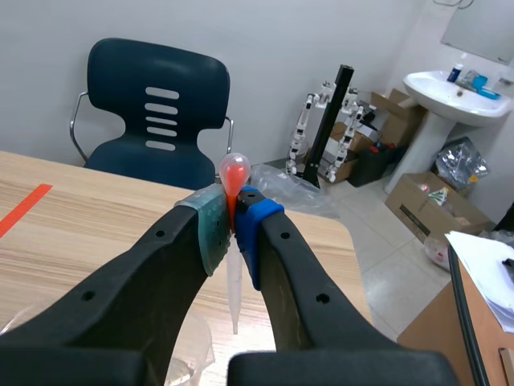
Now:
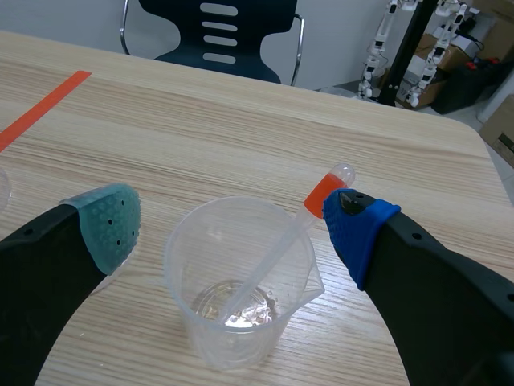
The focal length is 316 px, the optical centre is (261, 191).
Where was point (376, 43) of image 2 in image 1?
[297, 130]
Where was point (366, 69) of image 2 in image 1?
[291, 150]
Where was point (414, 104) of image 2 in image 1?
[331, 179]
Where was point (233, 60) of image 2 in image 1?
[173, 148]
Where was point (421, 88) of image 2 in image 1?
[336, 166]
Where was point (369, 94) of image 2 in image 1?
[294, 171]
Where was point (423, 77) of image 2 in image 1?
[337, 158]
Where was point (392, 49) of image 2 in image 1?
[311, 135]
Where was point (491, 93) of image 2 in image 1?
[393, 170]
